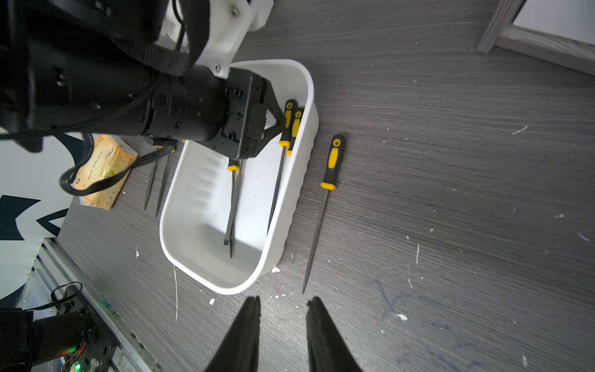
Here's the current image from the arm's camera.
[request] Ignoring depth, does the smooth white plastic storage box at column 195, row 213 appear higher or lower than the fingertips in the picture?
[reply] In the picture, the smooth white plastic storage box at column 195, row 213 appears higher than the fingertips.
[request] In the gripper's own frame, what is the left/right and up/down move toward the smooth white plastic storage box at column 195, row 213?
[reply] It's 5.2 in to the left and 3.0 in down.
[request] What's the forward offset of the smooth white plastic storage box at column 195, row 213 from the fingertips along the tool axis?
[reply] About 7.4 in.
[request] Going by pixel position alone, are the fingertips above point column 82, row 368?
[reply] Yes.
